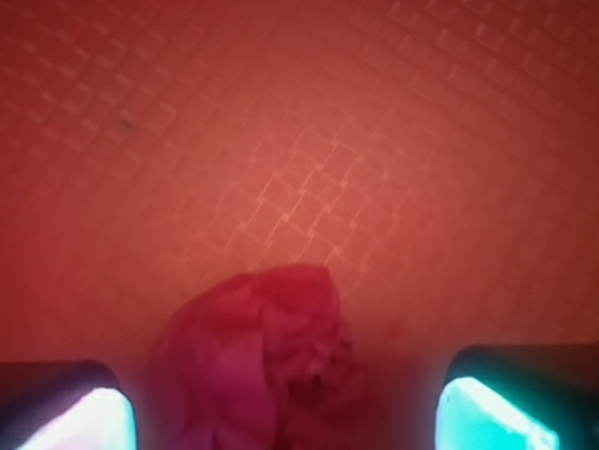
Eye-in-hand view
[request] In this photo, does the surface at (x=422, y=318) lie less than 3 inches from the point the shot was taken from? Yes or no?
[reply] No.
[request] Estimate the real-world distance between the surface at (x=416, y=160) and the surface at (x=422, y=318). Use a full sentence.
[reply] A string stretched from the surface at (x=416, y=160) to the surface at (x=422, y=318) would measure 1.9 inches.
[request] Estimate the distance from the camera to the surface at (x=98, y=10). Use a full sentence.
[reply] The distance between the lens and the surface at (x=98, y=10) is 5.1 inches.
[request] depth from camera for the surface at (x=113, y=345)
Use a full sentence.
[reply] The distance between the lens and the surface at (x=113, y=345) is 4.6 inches.
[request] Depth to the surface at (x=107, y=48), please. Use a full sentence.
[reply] The range from the camera to the surface at (x=107, y=48) is 5.0 inches.
